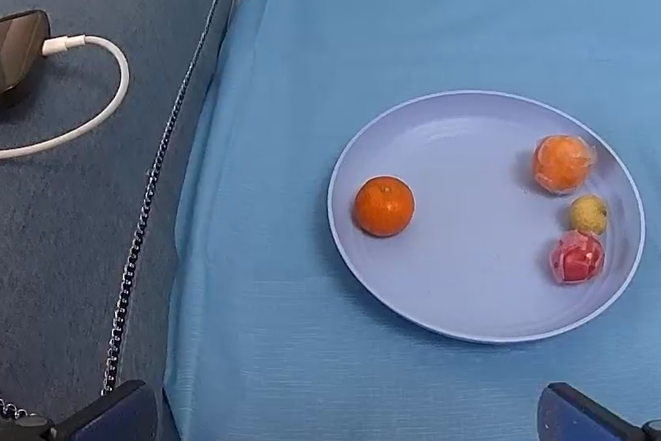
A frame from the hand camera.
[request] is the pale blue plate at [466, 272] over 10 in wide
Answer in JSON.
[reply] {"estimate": false}
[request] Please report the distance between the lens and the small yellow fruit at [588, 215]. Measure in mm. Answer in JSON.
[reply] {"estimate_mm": 343}
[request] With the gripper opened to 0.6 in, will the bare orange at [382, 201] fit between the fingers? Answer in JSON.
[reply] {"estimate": false}
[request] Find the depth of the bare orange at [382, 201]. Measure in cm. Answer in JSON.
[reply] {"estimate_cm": 35.4}
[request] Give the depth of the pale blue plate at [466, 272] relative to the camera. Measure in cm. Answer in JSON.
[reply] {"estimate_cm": 34.9}
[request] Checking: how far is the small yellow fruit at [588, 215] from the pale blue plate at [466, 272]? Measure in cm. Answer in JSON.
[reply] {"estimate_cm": 8.6}
